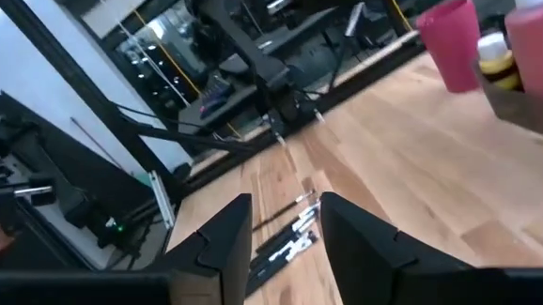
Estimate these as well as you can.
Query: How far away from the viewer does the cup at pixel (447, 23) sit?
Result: Around 43.2cm
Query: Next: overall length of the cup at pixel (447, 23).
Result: Around 14.6cm
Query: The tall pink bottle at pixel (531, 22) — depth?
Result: Around 27.8cm
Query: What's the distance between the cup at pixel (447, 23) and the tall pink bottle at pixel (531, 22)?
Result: Around 16.9cm
